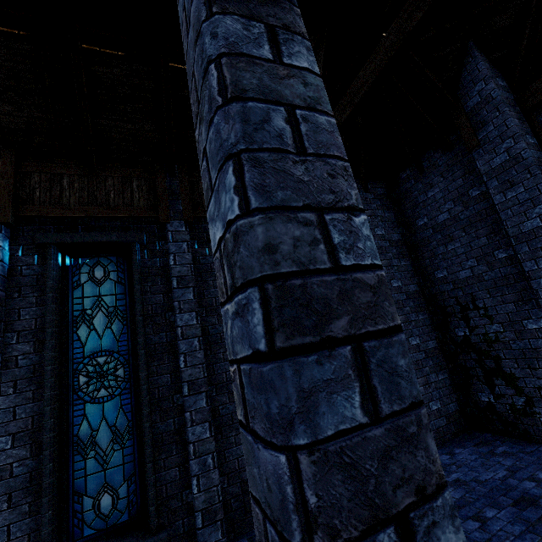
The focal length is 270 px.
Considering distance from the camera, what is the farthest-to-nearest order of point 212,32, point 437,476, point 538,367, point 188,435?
point 538,367 > point 188,435 > point 212,32 > point 437,476

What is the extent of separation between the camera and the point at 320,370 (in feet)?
2.22

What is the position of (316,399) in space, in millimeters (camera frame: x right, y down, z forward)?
(109, 310, 654)

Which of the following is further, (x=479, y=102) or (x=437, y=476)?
(x=479, y=102)

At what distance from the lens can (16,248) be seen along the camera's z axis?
4.73 meters

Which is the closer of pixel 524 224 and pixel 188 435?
pixel 188 435

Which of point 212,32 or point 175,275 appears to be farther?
point 175,275

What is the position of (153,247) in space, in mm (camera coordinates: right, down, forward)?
(-2414, -479, 5578)

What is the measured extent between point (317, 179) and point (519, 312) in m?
7.15

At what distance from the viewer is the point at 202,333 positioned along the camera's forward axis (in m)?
5.41

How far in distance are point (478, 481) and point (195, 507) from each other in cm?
489

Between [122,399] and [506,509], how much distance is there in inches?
249

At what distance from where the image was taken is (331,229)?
0.84m

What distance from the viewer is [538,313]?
5465mm

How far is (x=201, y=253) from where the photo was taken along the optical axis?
19.4 ft

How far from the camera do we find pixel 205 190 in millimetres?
1131

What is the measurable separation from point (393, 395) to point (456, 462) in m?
6.86

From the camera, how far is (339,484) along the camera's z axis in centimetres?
61

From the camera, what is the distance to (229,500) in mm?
4707

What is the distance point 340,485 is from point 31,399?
5.48 metres

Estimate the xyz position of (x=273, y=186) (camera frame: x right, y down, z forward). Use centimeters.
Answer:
(1, -25, 81)

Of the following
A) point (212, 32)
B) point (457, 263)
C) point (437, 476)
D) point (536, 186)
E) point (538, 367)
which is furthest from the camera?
point (457, 263)

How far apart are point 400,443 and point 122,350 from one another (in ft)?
17.8
